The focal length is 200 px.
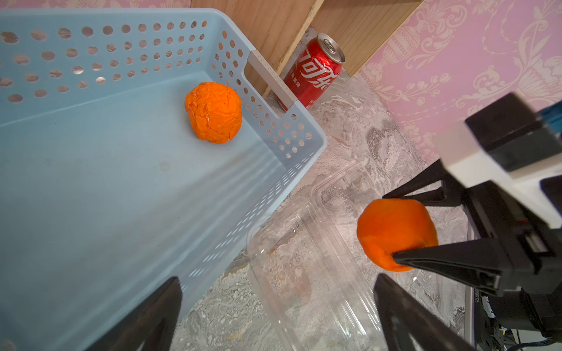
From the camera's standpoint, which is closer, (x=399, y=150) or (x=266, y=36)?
(x=266, y=36)

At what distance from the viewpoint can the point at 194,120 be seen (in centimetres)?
22.6

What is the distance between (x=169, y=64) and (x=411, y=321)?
0.316 m

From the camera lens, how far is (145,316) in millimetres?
70

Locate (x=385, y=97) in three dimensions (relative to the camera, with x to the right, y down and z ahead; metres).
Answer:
(0.368, -0.244, 0.681)

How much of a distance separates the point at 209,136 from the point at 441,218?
59.0 cm

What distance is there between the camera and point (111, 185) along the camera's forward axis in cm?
18.6

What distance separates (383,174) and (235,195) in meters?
0.362

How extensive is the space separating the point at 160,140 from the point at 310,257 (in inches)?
9.12

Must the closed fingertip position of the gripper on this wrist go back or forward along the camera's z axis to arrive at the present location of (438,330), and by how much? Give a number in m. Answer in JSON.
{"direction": "back", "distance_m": 0.033}

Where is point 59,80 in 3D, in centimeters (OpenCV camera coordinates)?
(-20.3, -8.0, 18.2)

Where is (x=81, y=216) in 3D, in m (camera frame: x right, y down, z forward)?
(-0.168, 0.035, 0.167)

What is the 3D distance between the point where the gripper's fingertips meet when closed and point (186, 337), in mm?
137

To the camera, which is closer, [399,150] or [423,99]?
[399,150]

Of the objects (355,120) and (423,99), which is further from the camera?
(423,99)

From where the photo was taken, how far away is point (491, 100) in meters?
0.532

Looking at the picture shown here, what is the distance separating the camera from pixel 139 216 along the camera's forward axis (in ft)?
0.617

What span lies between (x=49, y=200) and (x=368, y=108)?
2.059 feet

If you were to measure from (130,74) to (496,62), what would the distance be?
0.791 meters

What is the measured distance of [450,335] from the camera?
0.061 meters

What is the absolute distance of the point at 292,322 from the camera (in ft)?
0.719

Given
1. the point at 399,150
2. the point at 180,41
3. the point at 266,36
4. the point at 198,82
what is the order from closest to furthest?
1. the point at 180,41
2. the point at 266,36
3. the point at 198,82
4. the point at 399,150

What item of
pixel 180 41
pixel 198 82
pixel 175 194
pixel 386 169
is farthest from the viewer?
pixel 386 169

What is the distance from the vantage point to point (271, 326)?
0.207 meters

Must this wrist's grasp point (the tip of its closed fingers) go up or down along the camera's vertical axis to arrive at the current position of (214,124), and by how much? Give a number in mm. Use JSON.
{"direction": "up", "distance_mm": 102}

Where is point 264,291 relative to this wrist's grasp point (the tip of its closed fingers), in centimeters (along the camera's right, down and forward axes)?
(-1.6, 7.2, 12.2)

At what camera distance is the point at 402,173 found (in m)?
0.499
